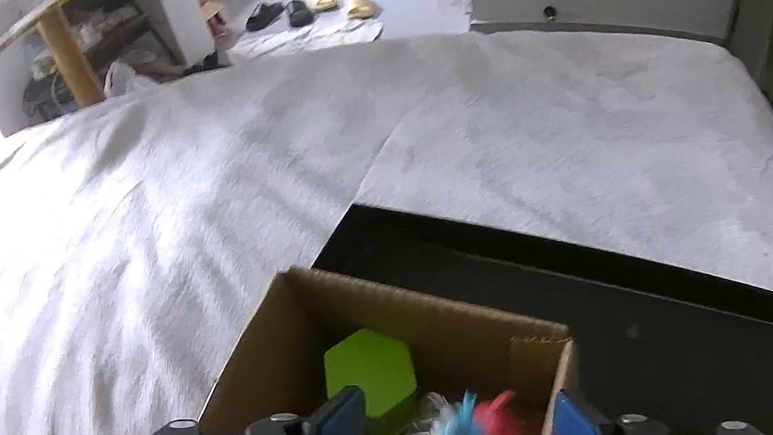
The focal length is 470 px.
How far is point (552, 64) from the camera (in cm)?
48.8
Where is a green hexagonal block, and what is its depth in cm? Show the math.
Pixel: (369, 361)
Opposite edges: (345, 340), (407, 423)
Apparent span = √((407 - 345)² + (423 - 340)²) = 104 px
True span ≈ 5.5 cm
Distance = focal length × true span / apparent span = 470 × 5.5 / 104 = 24.9 cm
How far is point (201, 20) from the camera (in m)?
1.490
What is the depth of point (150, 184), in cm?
46.5
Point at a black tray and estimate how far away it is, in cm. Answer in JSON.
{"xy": [687, 349], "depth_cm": 27.7}
